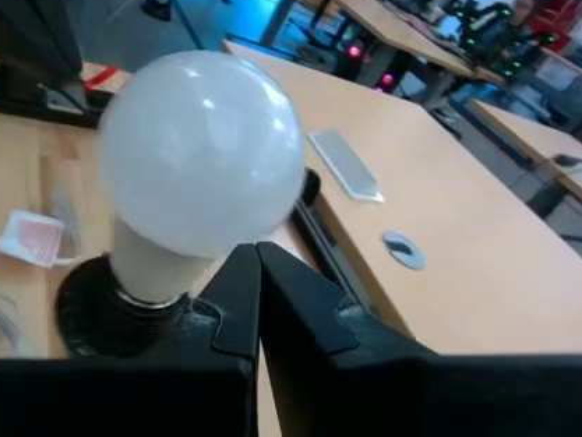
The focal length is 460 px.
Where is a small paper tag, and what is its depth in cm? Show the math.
Location: (28, 242)
Edges: (5, 231), (59, 245)
Size in the image = sqrt((59 - 5)^2 + (245 - 231)^2) = 56 px
True size ≈ 4.9 cm
Depth = focal length * true size / size in the image = 460 * 4.9 / 56 = 40.2 cm
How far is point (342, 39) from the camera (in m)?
3.765
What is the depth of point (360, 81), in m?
2.964
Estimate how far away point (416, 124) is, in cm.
126.2
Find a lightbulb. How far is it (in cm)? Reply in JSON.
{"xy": [200, 127], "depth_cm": 10.3}
